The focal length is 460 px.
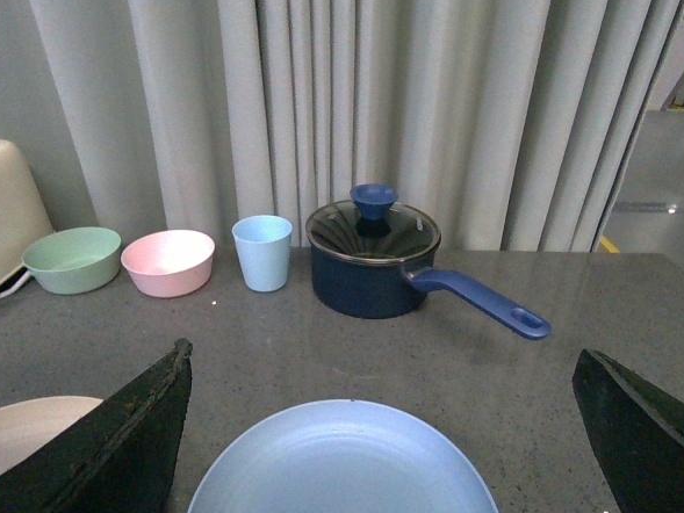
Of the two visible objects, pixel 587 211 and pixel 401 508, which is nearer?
pixel 401 508

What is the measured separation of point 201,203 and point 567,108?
20.68 inches

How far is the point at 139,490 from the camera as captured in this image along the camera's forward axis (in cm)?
7.9

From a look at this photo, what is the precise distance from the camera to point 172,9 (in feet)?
1.813

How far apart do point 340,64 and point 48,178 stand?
0.467m

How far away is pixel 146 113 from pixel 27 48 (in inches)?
6.32

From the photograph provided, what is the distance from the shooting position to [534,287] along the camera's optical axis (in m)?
0.645

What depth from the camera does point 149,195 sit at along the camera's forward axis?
28.05 inches

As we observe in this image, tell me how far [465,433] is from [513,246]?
0.396 m

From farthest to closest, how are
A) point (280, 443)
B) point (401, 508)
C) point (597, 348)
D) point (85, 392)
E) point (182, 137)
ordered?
point (182, 137) → point (597, 348) → point (85, 392) → point (280, 443) → point (401, 508)

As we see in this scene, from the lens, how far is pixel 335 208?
63.0 centimetres

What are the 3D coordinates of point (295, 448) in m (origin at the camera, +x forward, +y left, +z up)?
(0.398, 0.040, -0.166)

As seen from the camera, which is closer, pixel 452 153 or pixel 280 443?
pixel 280 443

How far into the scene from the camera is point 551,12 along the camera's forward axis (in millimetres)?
571

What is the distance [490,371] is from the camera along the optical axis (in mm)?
496

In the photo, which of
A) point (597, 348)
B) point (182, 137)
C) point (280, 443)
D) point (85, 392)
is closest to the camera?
point (280, 443)

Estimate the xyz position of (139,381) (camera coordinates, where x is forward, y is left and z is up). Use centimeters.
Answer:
(8.4, 3.7, -2.3)

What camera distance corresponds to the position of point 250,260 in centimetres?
58.9

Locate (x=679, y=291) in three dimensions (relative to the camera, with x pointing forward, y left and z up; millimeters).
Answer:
(639, -471, -49)

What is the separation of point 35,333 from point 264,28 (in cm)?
45.3

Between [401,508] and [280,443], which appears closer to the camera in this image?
[401,508]

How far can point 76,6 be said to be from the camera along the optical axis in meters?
0.553

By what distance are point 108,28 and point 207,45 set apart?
125mm
